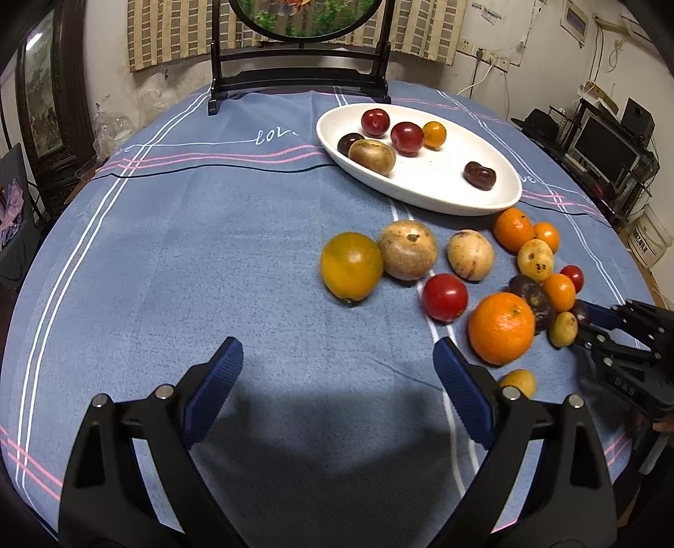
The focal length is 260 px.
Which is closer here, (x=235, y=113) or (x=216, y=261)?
(x=216, y=261)

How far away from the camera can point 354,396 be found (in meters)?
0.124

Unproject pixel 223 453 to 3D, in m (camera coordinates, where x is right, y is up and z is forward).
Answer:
(-0.057, -0.093, 0.096)

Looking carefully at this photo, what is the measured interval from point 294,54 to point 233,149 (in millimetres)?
299

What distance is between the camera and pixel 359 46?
2.623 feet

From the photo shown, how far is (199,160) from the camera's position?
0.803 feet

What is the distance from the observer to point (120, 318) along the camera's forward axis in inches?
5.10

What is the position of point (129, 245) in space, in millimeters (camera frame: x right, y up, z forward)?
(-175, 18, 167)

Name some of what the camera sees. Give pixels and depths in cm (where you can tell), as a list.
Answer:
- black stand (299, 80): 42.2 cm
- yellow-green fruit (352, 266): 14.3 cm
- red tomato (445, 296): 14.4 cm
- plate (421, 190)

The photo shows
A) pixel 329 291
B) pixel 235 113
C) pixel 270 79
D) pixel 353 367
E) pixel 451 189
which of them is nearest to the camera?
pixel 353 367

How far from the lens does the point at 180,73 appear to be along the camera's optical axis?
764mm

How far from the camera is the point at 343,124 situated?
0.301m

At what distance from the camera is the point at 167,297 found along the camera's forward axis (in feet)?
0.479

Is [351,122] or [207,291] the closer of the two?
[207,291]

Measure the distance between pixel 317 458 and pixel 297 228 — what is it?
15.7 centimetres

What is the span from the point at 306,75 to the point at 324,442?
22.44 inches

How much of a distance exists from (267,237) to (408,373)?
135 millimetres

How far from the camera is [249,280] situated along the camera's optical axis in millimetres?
163
